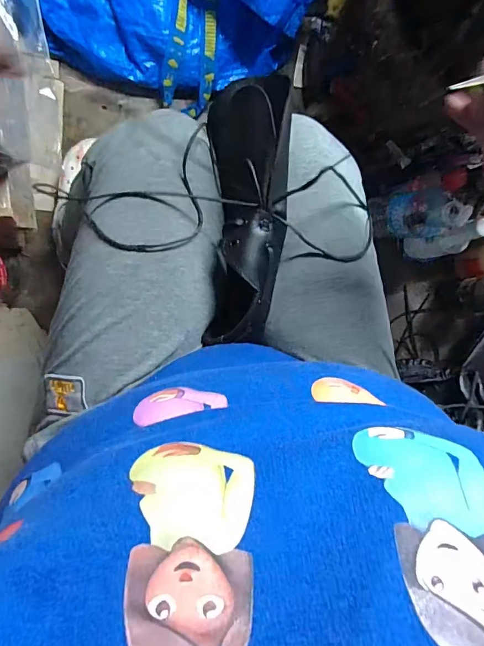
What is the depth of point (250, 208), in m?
0.309
